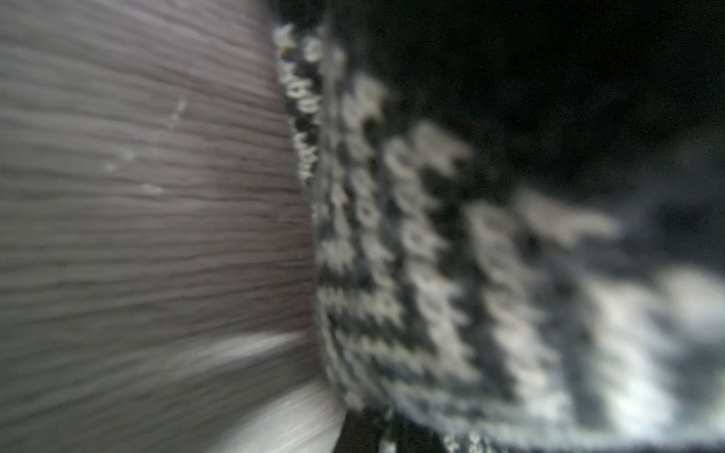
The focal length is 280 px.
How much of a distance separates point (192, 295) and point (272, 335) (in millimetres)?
26

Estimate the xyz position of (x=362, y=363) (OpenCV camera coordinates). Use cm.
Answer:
(0.0, 3.1, 6.8)

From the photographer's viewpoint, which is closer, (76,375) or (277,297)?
(76,375)

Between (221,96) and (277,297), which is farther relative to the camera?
(277,297)

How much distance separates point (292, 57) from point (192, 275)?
0.050m

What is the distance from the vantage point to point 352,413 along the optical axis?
0.071 meters

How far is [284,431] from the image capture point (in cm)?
9.7

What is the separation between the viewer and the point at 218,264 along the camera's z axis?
68mm

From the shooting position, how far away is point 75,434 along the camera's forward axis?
6.0cm

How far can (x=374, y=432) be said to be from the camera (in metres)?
0.063

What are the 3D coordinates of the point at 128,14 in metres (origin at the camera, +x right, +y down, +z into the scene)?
(-0.038, -0.033, 0.046)

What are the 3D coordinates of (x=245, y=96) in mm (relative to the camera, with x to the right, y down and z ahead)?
(-25, -26, 60)

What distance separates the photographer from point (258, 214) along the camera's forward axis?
0.070m

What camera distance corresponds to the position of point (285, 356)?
0.088 meters

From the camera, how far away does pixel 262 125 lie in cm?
6.4

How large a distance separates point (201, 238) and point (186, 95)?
2.8 centimetres

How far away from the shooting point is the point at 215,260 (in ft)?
0.219

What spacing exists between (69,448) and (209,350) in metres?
0.026
